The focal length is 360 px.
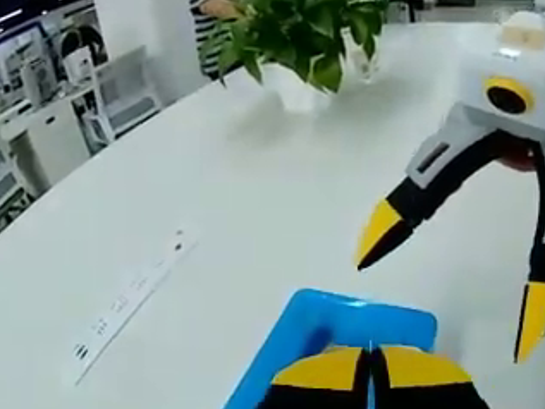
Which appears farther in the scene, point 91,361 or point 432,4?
point 432,4

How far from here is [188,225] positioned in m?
0.533

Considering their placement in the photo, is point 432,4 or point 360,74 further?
point 432,4

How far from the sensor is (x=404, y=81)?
0.832 m

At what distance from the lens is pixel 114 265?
50.2 cm

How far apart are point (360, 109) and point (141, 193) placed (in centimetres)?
47.9

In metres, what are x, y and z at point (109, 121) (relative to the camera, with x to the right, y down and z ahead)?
(-1.156, -0.536, 2.290)

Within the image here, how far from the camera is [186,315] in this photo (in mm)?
389

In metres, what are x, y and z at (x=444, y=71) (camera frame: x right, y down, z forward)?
(0.452, -0.365, 0.855)

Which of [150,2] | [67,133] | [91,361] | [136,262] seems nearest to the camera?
[91,361]

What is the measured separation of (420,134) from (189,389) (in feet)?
1.729

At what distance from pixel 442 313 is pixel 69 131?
2.565m

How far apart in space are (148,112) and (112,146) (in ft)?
5.345

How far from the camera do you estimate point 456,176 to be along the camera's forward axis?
206mm

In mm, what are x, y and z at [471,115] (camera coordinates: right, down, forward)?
(121, -55, 195)

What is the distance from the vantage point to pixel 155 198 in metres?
0.637

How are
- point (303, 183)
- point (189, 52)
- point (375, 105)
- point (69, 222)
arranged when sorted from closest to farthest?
point (303, 183)
point (69, 222)
point (375, 105)
point (189, 52)

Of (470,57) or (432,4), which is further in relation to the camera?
(432,4)

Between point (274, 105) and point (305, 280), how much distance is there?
1.965 ft

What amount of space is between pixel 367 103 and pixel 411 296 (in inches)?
21.21

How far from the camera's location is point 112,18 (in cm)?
294.3

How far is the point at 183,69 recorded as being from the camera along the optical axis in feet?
9.844

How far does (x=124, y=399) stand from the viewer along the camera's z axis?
31.1cm
